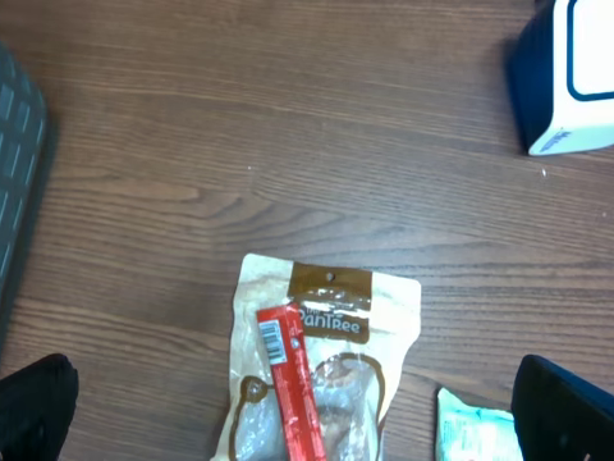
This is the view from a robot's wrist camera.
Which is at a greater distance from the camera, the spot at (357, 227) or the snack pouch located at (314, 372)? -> the spot at (357, 227)
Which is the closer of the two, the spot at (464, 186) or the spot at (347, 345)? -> the spot at (347, 345)
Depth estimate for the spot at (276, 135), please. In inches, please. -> around 15.2 inches
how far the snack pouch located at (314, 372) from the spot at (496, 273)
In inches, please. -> around 7.3 inches
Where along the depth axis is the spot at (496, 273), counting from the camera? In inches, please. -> around 14.7 inches
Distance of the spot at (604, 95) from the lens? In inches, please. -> around 13.3 inches
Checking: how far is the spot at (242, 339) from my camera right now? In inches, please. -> around 13.3 inches
